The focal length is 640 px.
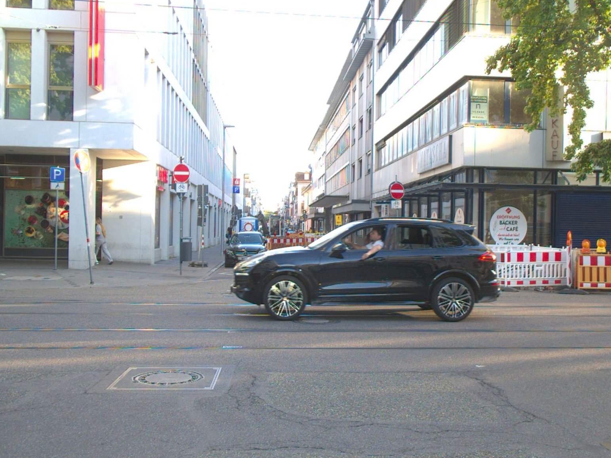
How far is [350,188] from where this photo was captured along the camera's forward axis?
54038mm

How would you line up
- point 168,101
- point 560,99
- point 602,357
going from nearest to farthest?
point 602,357
point 560,99
point 168,101

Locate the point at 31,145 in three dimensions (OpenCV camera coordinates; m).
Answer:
(-8.92, -2.60, 21.10)

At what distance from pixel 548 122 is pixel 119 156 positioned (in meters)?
15.5

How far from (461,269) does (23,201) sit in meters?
19.2

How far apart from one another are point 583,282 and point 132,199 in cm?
1635

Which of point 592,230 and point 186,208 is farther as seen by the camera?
point 186,208

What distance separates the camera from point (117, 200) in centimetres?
2470

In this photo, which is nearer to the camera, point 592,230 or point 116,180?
point 592,230

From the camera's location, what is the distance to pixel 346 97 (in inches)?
2277

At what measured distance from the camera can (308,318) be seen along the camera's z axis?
1072 centimetres

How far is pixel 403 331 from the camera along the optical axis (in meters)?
9.75

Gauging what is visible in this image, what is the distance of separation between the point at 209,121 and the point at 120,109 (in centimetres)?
2646

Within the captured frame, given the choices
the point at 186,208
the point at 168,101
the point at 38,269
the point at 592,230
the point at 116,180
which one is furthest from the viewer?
the point at 186,208

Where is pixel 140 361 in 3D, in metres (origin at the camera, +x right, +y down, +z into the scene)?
(-1.84, 1.41, 7.19)

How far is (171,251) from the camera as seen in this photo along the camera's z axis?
3127 cm

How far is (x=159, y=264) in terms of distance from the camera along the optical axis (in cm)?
2506

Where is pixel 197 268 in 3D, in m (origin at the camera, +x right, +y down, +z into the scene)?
(-4.14, 1.43, 24.77)

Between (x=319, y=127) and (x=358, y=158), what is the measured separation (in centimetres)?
3081

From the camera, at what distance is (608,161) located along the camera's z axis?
733 inches

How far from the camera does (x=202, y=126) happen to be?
41902 millimetres

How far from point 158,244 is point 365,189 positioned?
20.7 m

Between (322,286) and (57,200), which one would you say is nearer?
(322,286)
